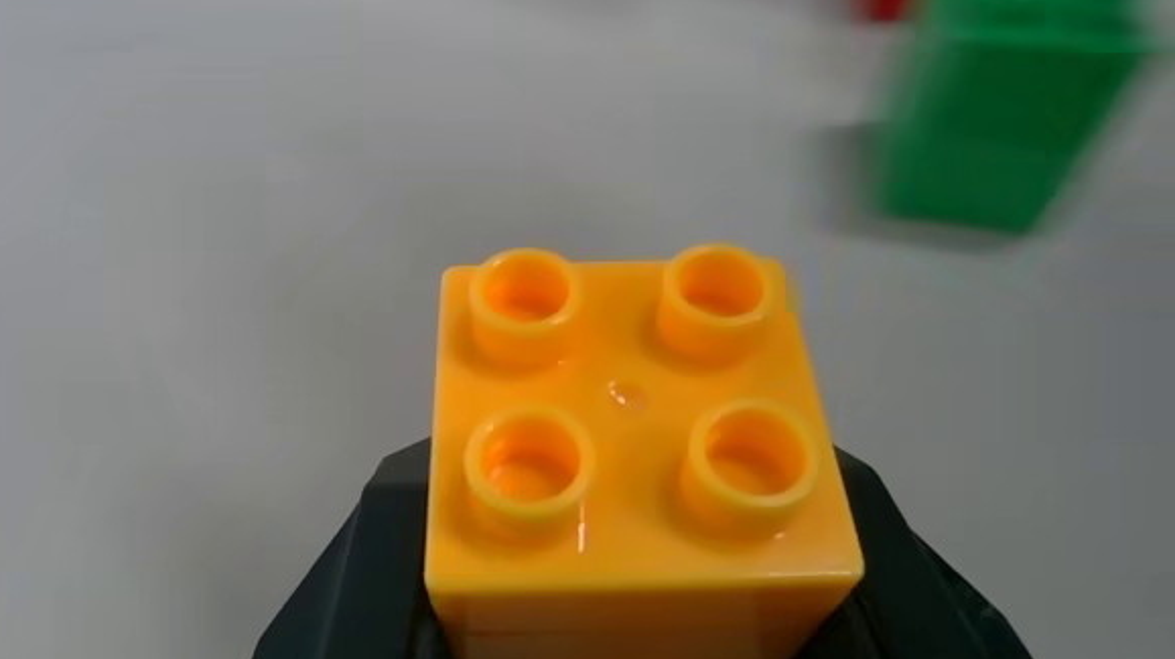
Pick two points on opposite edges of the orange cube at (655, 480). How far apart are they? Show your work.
Real size ~ 3.5 cm
Edges: (431, 485), (839, 476)
Apparent size = sqrt((839 - 431)**2 + (485 - 476)**2) = 408 px
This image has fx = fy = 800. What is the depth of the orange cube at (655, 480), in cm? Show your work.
Depth = focal length * real size / apparent size = 800 * 3.5 / 408 = 6.9 cm
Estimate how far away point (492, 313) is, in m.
0.072
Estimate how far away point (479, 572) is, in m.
0.063
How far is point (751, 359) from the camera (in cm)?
7.5
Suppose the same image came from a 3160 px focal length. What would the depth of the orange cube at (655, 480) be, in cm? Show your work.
Depth = focal length * real size / apparent size = 3160 * 3.5 / 408 = 27.1 cm
